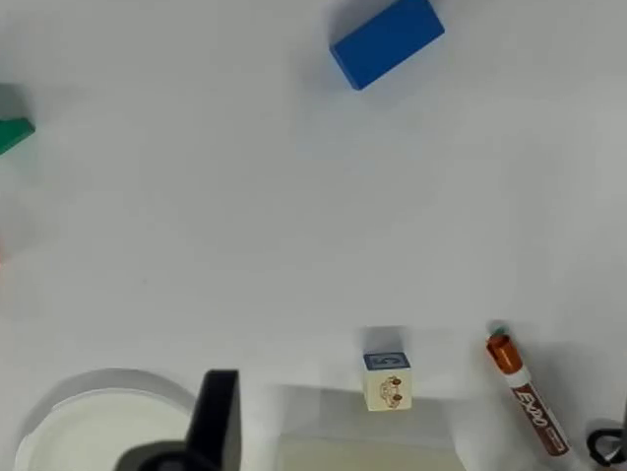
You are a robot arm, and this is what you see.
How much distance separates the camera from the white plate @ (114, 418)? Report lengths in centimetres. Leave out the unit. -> 51
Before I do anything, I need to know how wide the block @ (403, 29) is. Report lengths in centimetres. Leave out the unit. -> 3
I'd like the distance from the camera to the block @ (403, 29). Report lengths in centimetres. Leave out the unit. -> 43
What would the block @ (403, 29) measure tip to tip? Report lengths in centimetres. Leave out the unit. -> 6
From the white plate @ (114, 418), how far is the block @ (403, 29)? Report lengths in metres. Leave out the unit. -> 0.32
